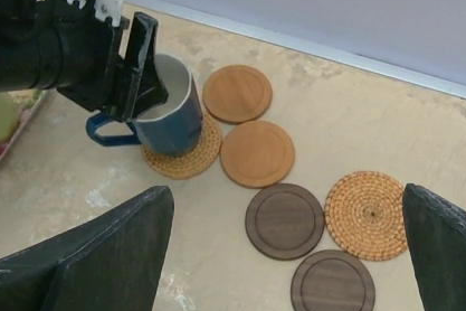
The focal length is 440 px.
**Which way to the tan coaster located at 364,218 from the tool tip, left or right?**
right

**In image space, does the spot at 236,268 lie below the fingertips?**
yes

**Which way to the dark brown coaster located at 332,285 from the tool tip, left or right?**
right

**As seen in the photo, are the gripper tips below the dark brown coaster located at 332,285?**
no

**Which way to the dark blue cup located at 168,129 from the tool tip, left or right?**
left

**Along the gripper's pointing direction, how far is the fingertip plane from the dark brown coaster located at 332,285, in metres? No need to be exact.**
0.10 metres

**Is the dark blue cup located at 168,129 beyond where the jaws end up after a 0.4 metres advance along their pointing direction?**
no

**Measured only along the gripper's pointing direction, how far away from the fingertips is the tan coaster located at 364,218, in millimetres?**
176 millimetres

